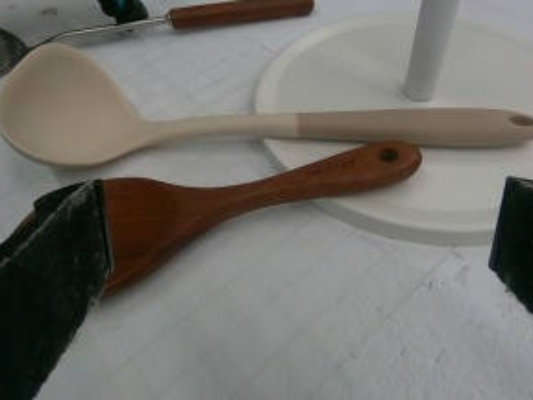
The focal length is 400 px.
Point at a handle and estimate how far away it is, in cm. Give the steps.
Position in the image: (291, 6)
Opposite edges: (171, 19), (313, 2)
Apparent size = sqrt((313 - 171)^2 + (19 - 2)^2) = 143 px
True size: about 12.2 cm
Depth = focal length * true size / apparent size = 400 * 12.2 / 143 = 34.1 cm
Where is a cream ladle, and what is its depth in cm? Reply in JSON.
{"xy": [71, 121], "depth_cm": 24.5}
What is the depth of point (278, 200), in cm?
19.9
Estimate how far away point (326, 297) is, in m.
0.182
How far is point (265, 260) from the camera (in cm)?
19.7
